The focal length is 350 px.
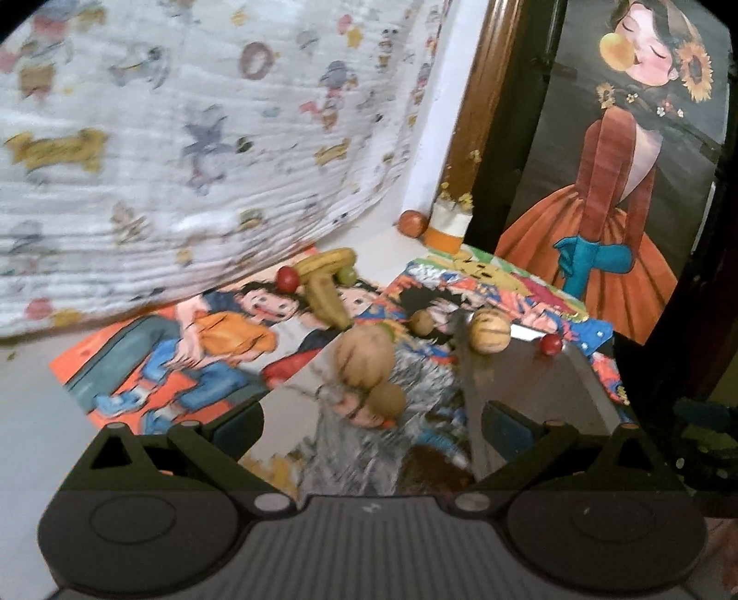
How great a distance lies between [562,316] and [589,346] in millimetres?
69

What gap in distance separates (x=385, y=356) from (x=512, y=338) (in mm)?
246

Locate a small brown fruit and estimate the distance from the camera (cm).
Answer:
(422, 322), 37.0 cm

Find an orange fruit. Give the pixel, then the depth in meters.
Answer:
[412,223], 0.724 meters

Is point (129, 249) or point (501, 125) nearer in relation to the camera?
point (129, 249)

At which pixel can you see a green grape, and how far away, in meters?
[348,276], 0.435 meters

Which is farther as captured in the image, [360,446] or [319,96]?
[319,96]

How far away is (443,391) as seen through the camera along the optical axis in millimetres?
298

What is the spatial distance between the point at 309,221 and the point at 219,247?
0.15 meters

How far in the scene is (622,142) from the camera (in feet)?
2.20

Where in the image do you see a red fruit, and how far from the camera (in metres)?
[287,278], 0.373 metres

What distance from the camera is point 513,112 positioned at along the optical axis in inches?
30.51

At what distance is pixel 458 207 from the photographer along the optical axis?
25.32 inches

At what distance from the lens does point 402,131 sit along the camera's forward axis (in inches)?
20.75

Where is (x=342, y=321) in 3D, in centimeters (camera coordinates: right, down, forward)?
(-2.8, 0.1, 33.4)

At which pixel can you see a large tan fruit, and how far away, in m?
(365, 356), 0.256 m

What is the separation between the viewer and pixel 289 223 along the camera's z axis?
37.0cm

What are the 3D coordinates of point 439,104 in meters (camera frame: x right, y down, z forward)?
(0.157, -0.500, 0.669)

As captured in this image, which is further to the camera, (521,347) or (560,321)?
(560,321)

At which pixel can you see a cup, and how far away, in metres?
[450,226], 0.665 metres

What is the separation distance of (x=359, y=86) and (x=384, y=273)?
0.905ft

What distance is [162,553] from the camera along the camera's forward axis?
0.127 ft

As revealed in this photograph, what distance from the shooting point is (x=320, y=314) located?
33.8cm
